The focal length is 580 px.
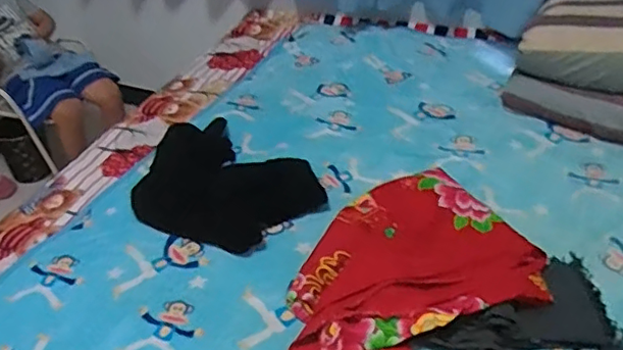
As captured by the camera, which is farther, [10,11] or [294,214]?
[10,11]

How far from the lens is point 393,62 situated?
1.925 m

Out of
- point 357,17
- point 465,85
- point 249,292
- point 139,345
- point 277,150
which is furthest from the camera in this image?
point 357,17

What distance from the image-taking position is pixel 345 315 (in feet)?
3.353

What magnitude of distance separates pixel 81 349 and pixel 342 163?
76.2 cm

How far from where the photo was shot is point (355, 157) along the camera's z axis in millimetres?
1492

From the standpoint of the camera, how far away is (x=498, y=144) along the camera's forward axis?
1532 millimetres

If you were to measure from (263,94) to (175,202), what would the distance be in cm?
57.4

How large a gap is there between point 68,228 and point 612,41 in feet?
4.597

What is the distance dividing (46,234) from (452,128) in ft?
3.452

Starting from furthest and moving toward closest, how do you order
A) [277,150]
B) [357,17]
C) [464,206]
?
1. [357,17]
2. [277,150]
3. [464,206]

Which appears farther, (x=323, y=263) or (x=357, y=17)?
(x=357, y=17)

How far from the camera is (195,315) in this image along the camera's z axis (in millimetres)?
1078

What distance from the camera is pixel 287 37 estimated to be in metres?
2.114

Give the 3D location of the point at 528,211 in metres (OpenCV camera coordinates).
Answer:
(0.469, 0.081, 1.355)

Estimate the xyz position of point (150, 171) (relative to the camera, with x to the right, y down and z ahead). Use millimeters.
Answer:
(-409, -8, 1432)

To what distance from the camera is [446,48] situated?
1.981 metres

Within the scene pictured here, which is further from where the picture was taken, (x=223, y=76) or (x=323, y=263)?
(x=223, y=76)

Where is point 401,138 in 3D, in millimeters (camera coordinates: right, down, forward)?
(221, -92, 1523)

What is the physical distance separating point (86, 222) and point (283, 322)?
568mm

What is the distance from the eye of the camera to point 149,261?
3.927 feet

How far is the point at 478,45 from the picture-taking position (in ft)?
6.497

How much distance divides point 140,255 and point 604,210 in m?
1.001
